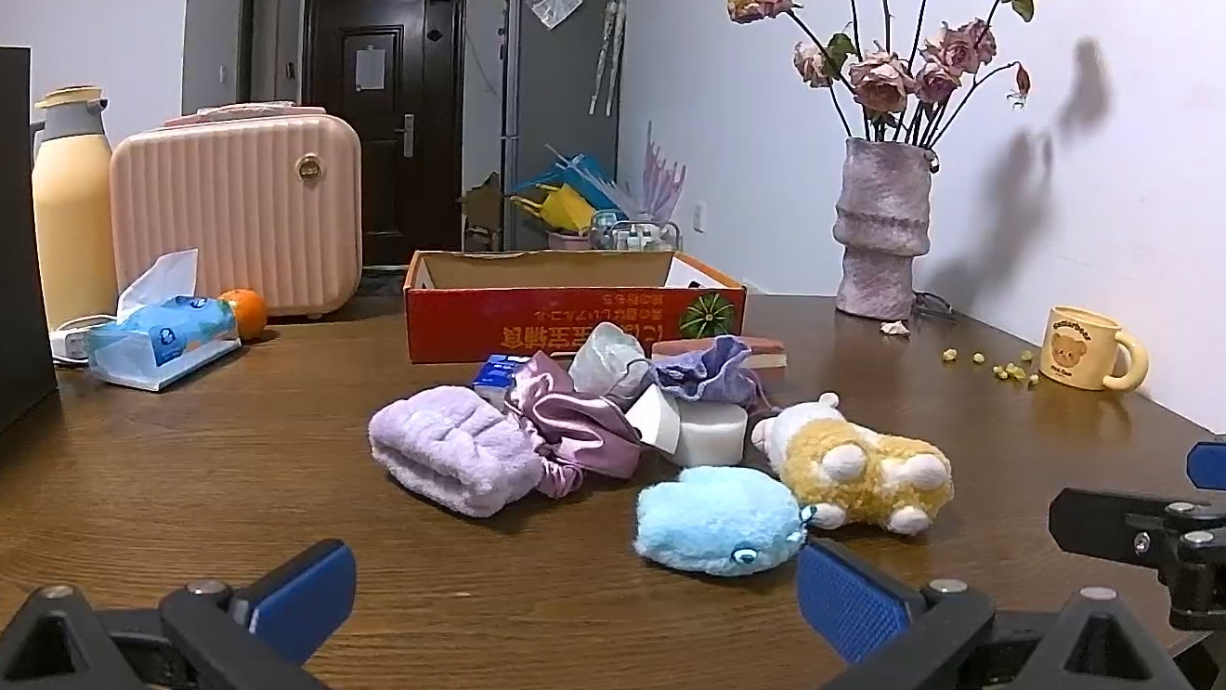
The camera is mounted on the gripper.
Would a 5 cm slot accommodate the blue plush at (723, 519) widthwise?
No

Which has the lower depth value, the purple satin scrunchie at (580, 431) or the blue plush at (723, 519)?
The blue plush, by the look of it.

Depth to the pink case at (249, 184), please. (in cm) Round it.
Close to 69 cm.

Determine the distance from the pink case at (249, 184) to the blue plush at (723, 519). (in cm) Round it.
Approximately 63 cm.

